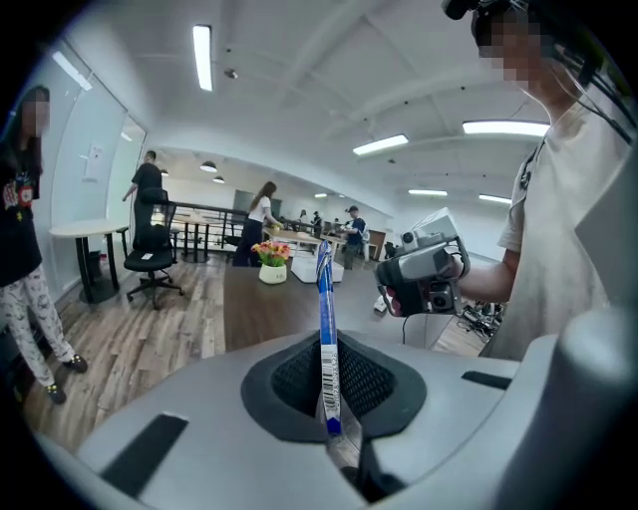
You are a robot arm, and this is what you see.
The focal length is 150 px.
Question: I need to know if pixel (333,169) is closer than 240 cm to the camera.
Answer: no

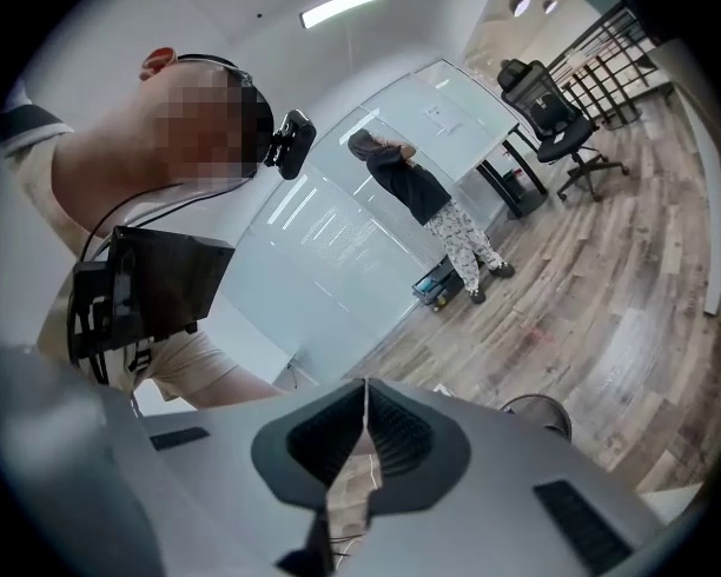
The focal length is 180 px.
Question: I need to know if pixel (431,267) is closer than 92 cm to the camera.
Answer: no

